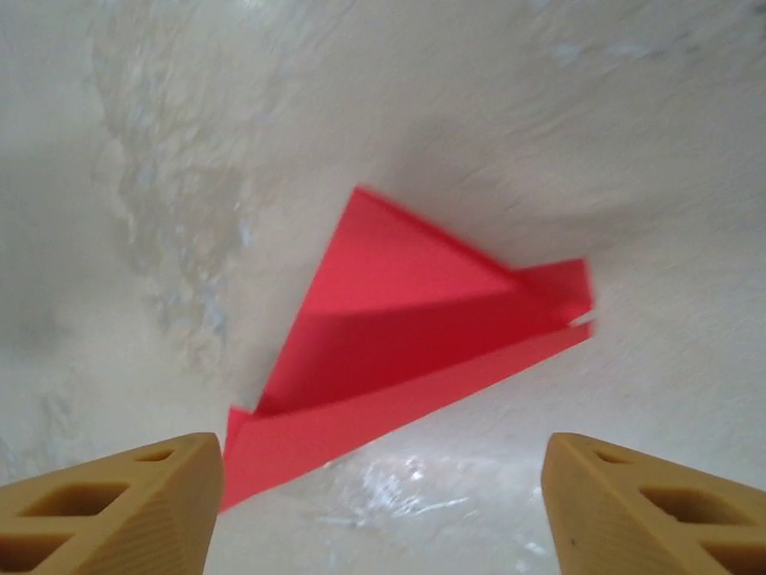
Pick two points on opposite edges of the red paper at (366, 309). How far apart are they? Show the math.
True span ≈ 7.5 cm
Edges: (333, 238), (417, 417)
Span in the image = √((417 - 333)² + (417 - 238)²) = 198 px
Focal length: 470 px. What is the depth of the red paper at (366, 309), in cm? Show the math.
Depth = focal length · true span / span in the image = 470 · 7.5 / 198 = 17.8 cm
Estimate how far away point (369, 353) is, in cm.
17.9
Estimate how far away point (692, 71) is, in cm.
12.8
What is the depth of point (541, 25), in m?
0.141
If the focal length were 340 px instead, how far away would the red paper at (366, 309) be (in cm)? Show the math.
Depth = focal length · true span / span in the image = 340 · 7.5 / 198 = 12.9 cm
